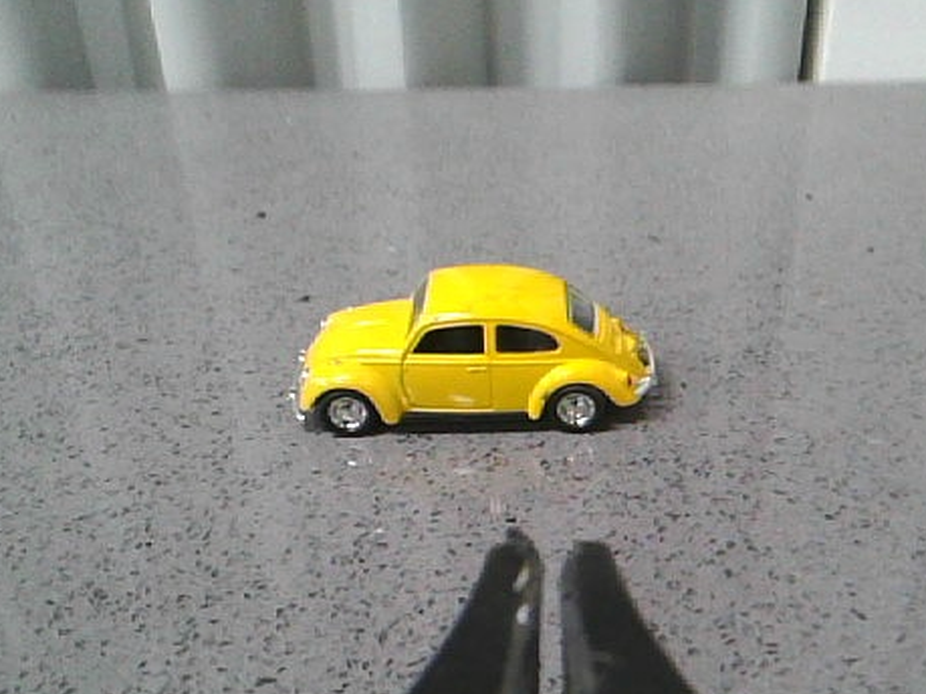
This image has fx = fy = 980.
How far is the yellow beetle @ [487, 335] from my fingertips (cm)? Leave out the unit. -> 17.4
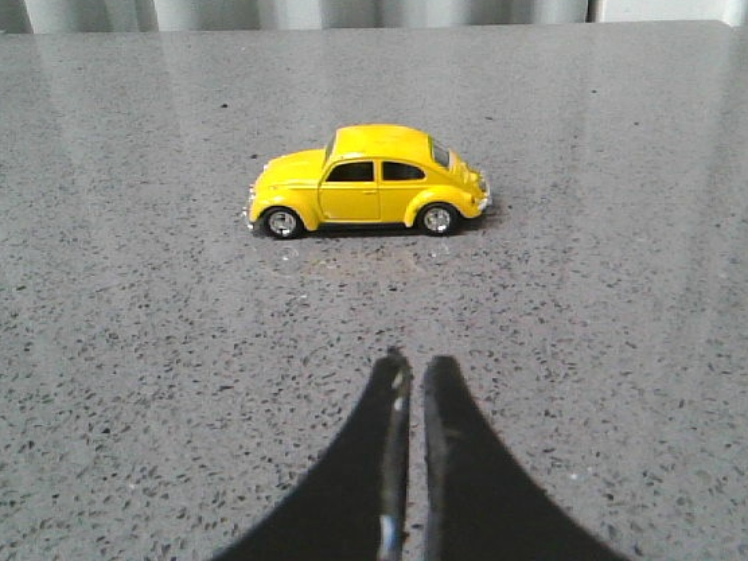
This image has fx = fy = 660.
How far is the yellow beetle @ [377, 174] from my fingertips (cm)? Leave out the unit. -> 17.3
